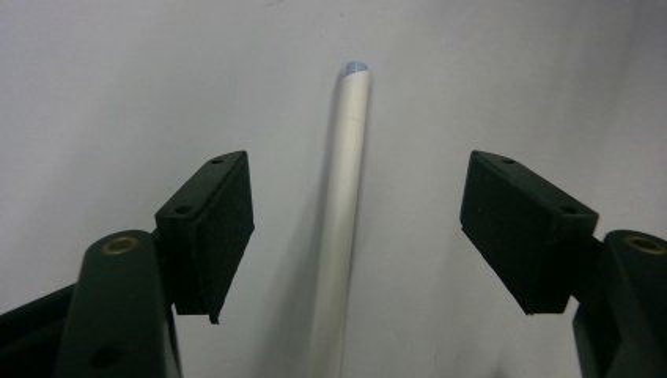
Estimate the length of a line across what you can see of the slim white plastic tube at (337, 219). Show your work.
True span ≈ 1.3 cm
Edges: (324, 218), (354, 221)
Span in pixels = √((354 - 324)² + (221 - 218)²) = 30 px
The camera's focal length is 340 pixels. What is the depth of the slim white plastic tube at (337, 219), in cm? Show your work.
Depth = focal length × true span / span in pixels = 340 × 1.3 / 30 = 14.7 cm
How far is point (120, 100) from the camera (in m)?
0.149
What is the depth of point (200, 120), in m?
0.152
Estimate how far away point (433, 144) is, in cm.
16.5
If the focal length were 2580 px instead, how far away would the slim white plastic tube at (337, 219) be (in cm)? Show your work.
Depth = focal length × true span / span in pixels = 2580 × 1.3 / 30 = 111.8 cm
